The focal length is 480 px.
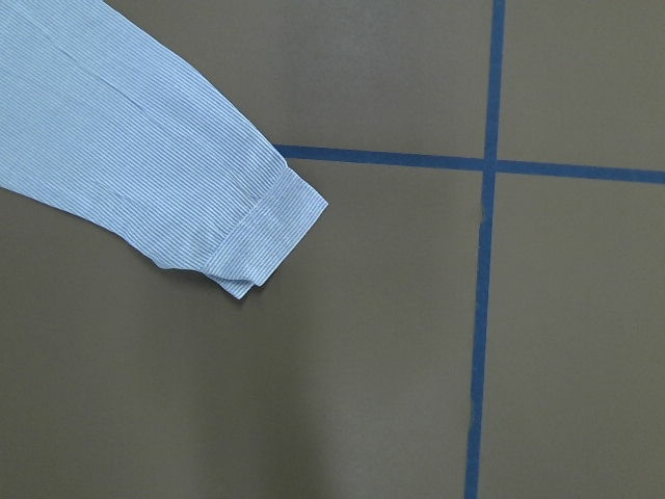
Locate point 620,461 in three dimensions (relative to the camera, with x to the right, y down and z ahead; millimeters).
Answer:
(219, 163, 365)

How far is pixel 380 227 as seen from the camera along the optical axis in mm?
376

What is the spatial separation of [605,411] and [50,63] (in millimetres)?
514

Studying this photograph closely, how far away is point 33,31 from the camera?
0.386m

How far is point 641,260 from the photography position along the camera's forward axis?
1.223 ft

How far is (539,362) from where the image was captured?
0.369 m

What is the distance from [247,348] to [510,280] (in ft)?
0.690

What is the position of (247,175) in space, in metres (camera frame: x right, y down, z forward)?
(-0.068, -0.057, 0.378)

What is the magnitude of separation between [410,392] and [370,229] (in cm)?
12.9

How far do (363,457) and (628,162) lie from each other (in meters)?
0.308

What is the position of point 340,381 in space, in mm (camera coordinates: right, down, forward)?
(5, 102, 370)

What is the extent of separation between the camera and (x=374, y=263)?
0.374 meters

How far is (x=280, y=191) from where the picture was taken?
0.376 meters

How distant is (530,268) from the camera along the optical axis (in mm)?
373

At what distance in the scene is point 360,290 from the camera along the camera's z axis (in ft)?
1.225

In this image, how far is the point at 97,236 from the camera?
0.378 m

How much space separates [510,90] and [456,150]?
0.064m

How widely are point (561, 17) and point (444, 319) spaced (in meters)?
0.259
